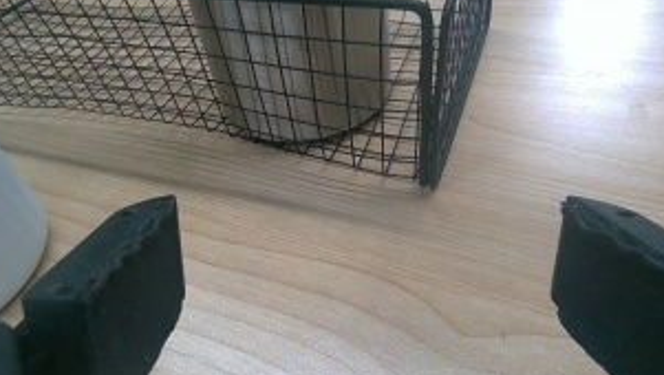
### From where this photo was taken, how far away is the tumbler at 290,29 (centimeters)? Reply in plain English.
Around 18.1 cm.

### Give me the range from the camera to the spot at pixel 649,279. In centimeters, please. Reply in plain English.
About 7.0 cm from the camera.

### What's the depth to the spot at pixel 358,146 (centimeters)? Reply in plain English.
21.9 cm or so.

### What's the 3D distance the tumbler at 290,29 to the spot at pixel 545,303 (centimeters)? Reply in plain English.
Roughly 13.1 cm in a straight line.

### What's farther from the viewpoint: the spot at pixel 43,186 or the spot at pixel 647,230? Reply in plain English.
The farther one is the spot at pixel 43,186.

